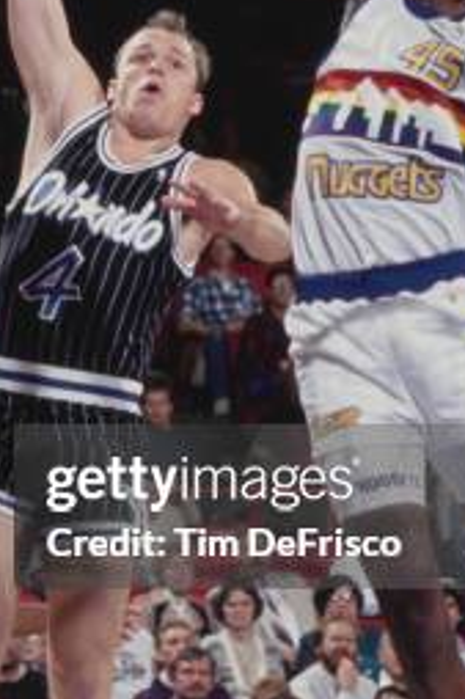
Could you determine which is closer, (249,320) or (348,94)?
(348,94)

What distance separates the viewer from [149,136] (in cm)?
796

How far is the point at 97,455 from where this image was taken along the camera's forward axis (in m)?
7.84

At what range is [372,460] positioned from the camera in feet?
24.7

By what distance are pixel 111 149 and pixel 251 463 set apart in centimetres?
610

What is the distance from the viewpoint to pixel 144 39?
26.1 feet

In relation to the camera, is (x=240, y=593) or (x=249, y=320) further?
(x=249, y=320)

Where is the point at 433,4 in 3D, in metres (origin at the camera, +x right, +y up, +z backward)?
(0.53, 0.91, -7.72)

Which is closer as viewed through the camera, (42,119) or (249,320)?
(42,119)

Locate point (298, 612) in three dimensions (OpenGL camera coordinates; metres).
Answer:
(0.32, -1.27, -14.29)

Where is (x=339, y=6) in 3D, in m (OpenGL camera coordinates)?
(0.86, 2.73, -23.35)

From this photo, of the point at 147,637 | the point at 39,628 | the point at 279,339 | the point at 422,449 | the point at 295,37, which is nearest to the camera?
the point at 422,449

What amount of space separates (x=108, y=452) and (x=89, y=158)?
804mm

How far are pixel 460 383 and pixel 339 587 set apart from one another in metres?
6.32

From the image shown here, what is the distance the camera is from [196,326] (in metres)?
17.3

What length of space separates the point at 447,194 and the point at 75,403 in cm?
114

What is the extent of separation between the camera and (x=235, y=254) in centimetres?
1880

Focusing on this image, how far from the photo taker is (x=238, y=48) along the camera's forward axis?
22.4m

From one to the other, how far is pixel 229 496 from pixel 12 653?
4.43ft

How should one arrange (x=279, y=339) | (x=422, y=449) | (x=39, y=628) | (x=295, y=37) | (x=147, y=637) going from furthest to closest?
(x=295, y=37) → (x=279, y=339) → (x=147, y=637) → (x=39, y=628) → (x=422, y=449)

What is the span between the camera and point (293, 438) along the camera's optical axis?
1341 cm

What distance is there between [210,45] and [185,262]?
1447cm

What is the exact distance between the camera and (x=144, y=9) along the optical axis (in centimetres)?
2251
